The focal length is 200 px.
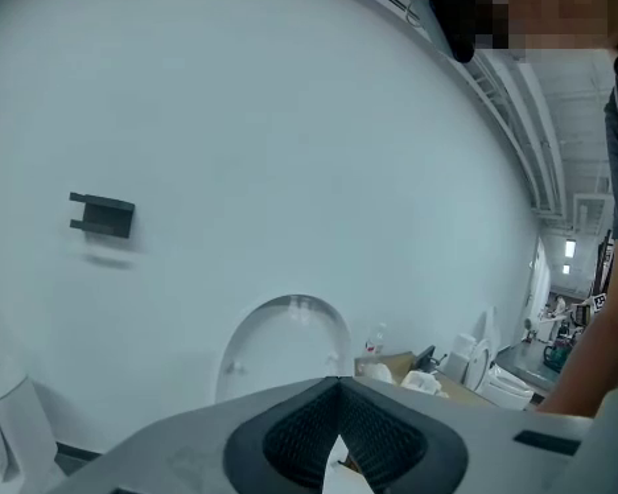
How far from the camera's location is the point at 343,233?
0.738 m

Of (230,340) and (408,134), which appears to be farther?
(408,134)

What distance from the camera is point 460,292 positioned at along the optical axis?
1084mm

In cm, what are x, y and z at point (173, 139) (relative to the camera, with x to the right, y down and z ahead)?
(-39.3, -32.1, 51.2)

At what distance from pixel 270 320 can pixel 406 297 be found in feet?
2.423

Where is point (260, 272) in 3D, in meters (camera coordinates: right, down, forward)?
(-0.155, 0.080, 0.631)

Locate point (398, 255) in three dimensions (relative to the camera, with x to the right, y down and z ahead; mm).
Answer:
(401, 31, 848)

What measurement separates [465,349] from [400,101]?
52.14 inches

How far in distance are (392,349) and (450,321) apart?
21.80 inches

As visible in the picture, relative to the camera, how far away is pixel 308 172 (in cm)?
67.6

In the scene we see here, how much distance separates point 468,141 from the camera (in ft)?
3.453

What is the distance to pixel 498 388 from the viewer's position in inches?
34.28

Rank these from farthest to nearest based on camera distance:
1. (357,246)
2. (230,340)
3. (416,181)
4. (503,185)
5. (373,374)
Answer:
1. (503,185)
2. (416,181)
3. (357,246)
4. (373,374)
5. (230,340)

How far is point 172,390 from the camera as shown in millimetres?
509

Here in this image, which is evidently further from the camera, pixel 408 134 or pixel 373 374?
pixel 408 134

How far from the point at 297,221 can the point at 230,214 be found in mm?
212

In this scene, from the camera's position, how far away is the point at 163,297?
0.521 m

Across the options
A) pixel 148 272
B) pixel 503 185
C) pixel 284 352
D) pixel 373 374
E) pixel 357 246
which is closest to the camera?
pixel 284 352

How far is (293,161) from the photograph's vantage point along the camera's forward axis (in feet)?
2.145

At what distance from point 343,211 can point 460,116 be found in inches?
45.97

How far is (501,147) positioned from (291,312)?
7.357 ft

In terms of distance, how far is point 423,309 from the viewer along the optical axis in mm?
941
